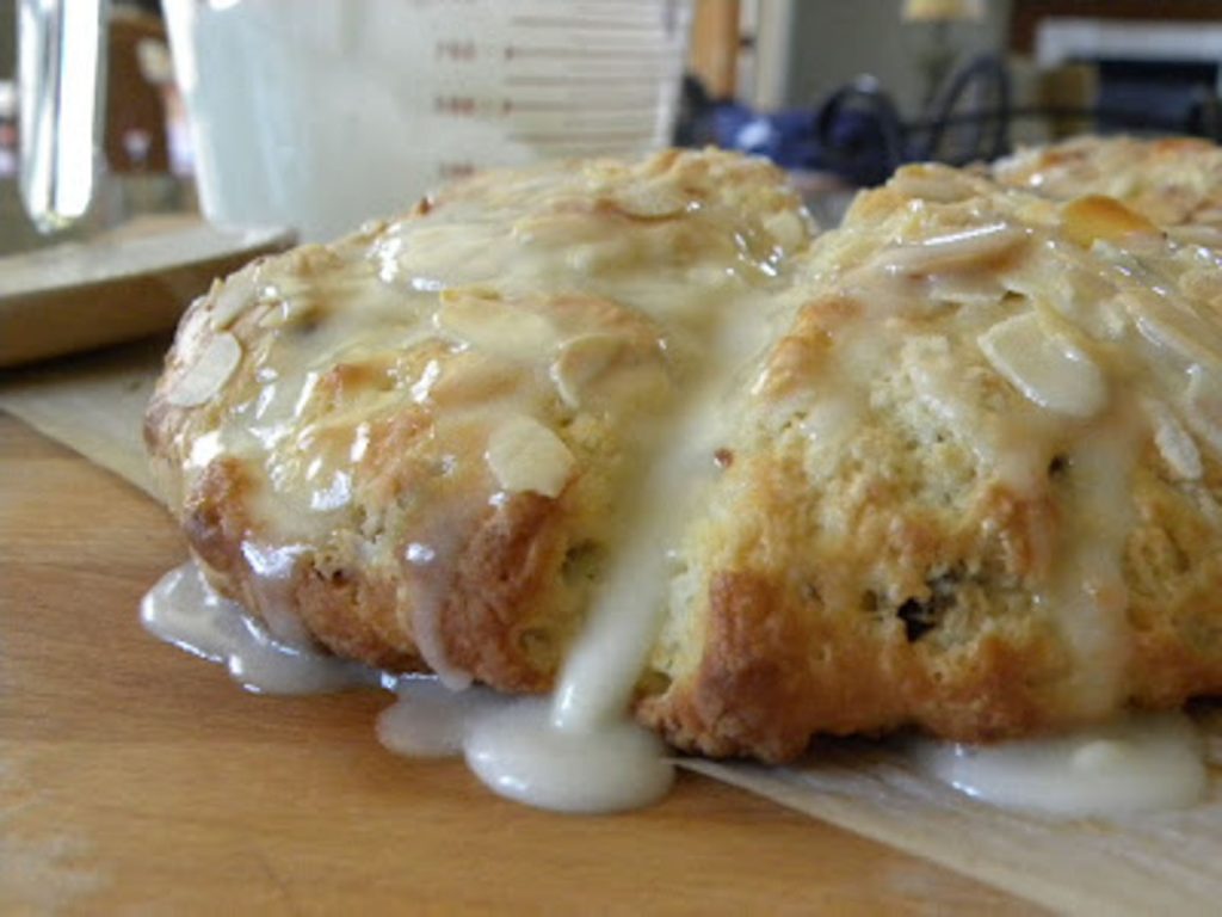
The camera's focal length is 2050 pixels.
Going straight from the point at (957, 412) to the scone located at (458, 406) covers 2.3 inches.
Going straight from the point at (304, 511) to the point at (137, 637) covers 1.3 inches.
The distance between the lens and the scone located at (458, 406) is 9.5 inches.
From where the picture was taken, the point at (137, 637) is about 10.3 inches away.
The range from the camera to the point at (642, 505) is 9.4 inches.
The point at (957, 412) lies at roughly 9.1 inches from the camera.
